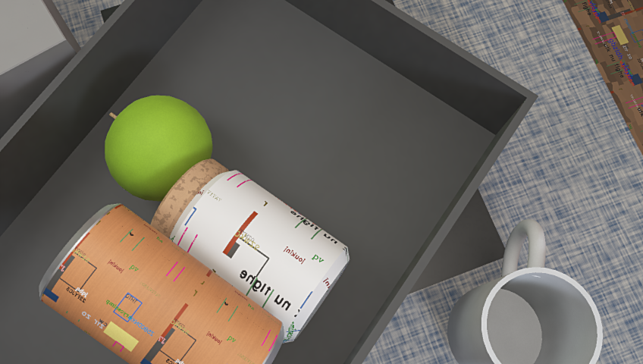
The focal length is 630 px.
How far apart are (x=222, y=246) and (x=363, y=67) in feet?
0.63

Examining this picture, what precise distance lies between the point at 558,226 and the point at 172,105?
28.7 cm

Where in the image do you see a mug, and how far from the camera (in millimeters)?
(526,312), 441 millimeters

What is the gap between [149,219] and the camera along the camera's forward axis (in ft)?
1.50

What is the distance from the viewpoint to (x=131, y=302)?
0.32 m

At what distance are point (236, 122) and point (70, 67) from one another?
0.402 feet

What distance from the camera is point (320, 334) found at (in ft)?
1.43

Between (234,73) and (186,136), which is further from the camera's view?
(234,73)

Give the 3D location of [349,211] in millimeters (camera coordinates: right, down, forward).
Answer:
(21, 22, 460)

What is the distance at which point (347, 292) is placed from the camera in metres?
0.45

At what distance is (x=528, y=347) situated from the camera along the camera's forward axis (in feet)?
1.43

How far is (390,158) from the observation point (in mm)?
471

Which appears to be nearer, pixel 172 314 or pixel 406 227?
pixel 172 314

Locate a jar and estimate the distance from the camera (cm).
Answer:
[252, 242], 37.8 cm

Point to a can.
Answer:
[154, 298]

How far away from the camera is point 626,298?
45.0cm

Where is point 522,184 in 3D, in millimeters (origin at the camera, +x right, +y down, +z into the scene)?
(149, 2, 471)

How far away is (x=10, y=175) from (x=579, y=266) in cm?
39.7

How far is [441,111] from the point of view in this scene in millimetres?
482

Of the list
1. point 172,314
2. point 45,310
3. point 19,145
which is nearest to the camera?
point 172,314
